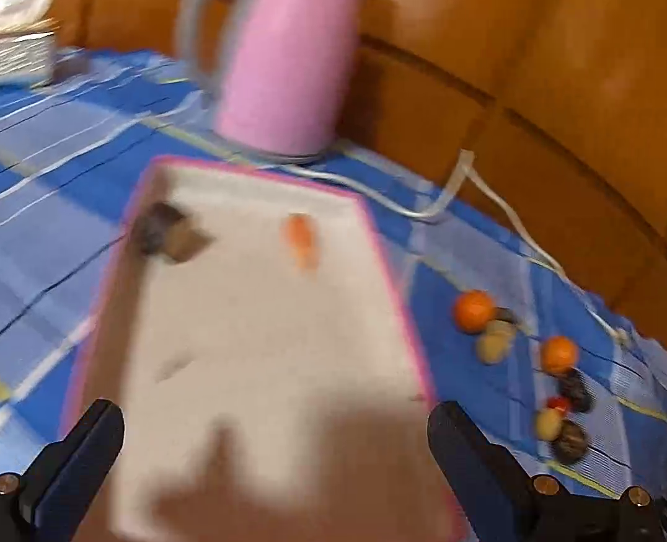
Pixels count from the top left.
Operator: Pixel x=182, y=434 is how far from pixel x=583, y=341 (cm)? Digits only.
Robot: 49.1
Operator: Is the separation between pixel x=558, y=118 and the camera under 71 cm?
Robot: yes
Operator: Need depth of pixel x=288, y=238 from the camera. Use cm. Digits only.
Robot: 31.7
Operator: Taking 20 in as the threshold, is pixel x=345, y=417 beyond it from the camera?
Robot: no
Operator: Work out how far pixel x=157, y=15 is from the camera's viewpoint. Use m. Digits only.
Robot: 0.516
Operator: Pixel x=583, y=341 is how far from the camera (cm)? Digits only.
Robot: 42.7
